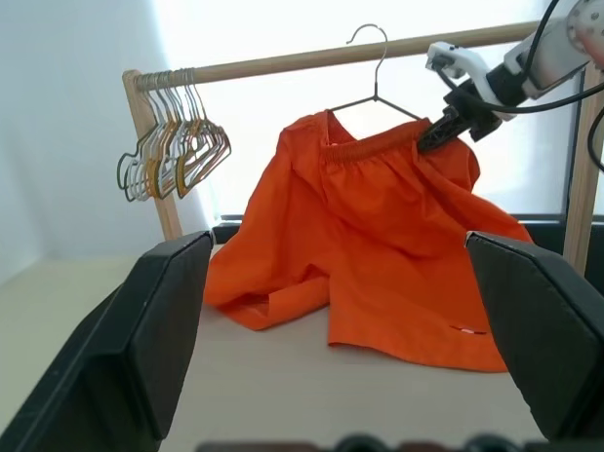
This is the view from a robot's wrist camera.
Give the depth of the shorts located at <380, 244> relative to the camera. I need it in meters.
The shorts located at <380, 244> sits about 0.533 meters away.
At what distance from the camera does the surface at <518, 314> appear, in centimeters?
Approximately 8.0 centimeters.
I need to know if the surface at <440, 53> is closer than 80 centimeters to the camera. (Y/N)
Y.
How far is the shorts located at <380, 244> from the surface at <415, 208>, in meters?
That's roughly 0.070 meters.
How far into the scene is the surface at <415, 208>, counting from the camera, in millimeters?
497 millimeters.
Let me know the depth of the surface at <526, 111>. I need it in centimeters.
40.8 centimeters or so.
